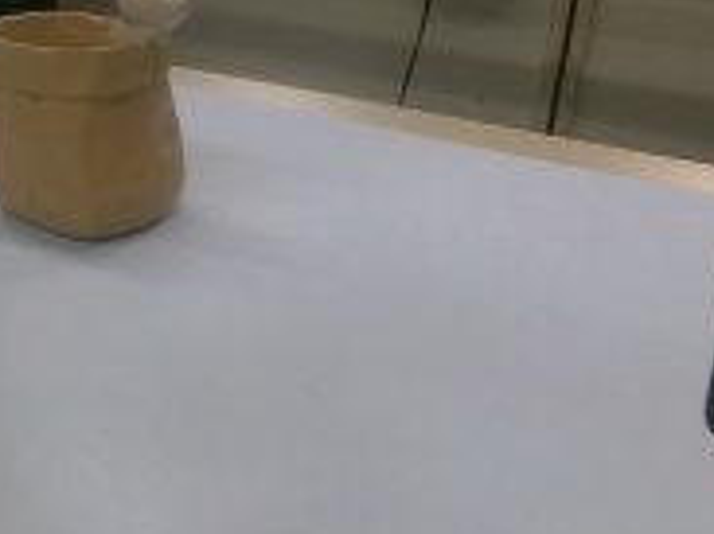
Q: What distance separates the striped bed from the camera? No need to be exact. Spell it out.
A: not in this picture
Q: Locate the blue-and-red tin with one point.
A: not in view
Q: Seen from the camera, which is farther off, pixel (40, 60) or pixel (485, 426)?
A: pixel (40, 60)
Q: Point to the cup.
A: (83, 122)
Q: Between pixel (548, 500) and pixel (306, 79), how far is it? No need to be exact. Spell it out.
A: one hundred forty-eight centimetres
